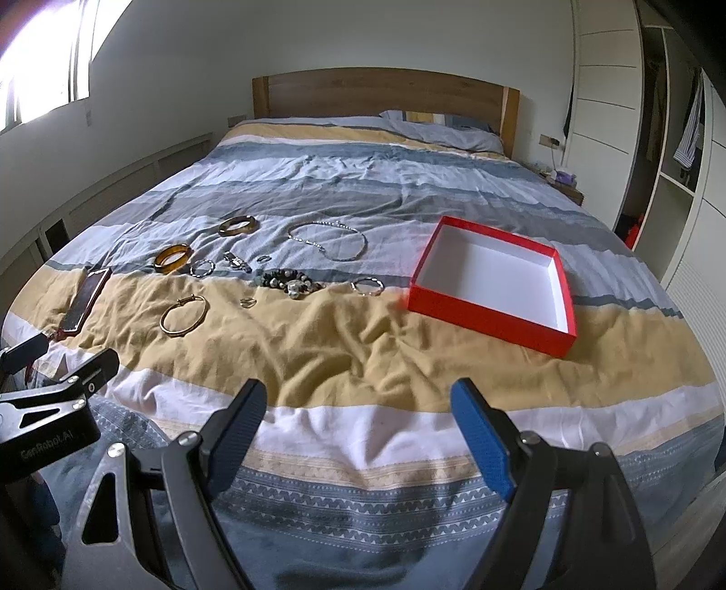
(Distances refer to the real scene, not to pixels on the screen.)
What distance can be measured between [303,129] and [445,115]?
2.961 feet

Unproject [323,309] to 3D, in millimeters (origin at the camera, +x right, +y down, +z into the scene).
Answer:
(-38, 4, 293)

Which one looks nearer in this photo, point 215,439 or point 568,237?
point 215,439

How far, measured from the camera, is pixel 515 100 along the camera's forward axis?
49.82 inches

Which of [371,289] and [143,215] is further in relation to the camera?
[143,215]

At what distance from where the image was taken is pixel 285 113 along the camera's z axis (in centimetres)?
155.6

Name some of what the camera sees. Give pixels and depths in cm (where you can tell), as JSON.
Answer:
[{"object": "silver chain", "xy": [329, 241]}, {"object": "box", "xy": [492, 313], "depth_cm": 26.7}, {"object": "bed", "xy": [345, 363], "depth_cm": 25.3}, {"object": "bead bracelet", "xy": [291, 282]}]

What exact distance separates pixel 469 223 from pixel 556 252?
15.5 cm

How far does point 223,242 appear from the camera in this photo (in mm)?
427

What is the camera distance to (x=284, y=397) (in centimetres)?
22.5

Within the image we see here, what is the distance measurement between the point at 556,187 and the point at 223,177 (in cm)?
188.8

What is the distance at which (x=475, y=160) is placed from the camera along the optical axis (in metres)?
1.071

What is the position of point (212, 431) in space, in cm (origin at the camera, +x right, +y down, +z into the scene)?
(-4.6, 4.0, 7.3)

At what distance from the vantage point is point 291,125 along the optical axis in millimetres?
1322

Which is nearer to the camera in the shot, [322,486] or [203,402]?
[322,486]

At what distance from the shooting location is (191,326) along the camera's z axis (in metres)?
0.274

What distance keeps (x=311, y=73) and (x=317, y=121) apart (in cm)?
49.6

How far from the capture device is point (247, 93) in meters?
1.495
